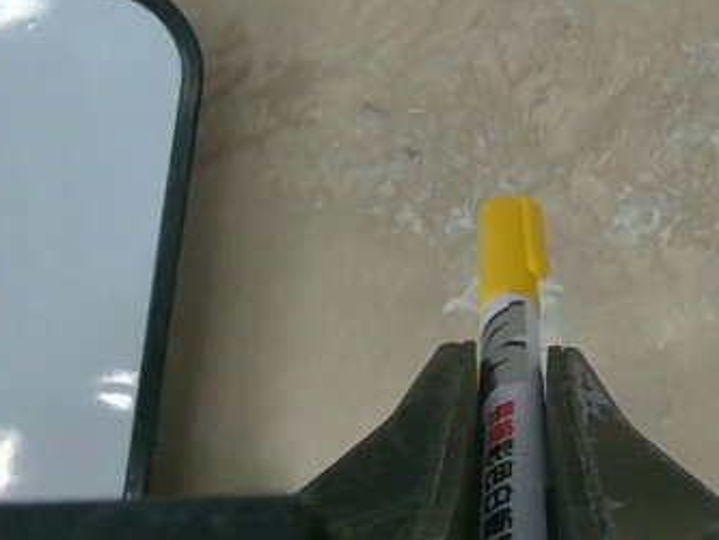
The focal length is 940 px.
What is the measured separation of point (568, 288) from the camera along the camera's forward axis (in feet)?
0.802

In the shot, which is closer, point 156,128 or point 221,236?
point 156,128

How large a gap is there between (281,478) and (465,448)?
181 mm

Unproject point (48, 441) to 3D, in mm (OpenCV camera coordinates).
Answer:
(-75, 42, 251)

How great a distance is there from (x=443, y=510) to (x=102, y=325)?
186 mm

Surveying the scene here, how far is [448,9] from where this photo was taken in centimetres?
26.5

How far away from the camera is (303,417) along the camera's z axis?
0.889 feet

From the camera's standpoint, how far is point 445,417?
10.5 cm

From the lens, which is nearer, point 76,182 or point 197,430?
point 76,182

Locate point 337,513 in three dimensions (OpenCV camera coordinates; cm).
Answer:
(-0.1, 2.0, 8.0)

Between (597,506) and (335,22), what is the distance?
0.724 feet

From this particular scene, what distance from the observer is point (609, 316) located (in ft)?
0.786

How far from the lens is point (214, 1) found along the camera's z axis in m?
0.295

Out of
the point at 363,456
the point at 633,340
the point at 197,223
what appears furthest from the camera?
the point at 197,223

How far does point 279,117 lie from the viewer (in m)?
0.283

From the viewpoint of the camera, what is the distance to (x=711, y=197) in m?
0.231

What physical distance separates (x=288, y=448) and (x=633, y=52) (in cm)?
14.5

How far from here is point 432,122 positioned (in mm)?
264

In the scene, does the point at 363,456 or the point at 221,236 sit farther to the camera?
the point at 221,236

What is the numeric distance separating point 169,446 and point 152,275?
0.059 m

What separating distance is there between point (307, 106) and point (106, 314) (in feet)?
0.263

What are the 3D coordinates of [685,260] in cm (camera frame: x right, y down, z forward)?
(8.4, -0.2, 23.3)

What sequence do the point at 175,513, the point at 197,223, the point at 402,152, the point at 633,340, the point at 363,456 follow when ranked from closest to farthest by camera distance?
1. the point at 175,513
2. the point at 363,456
3. the point at 633,340
4. the point at 402,152
5. the point at 197,223
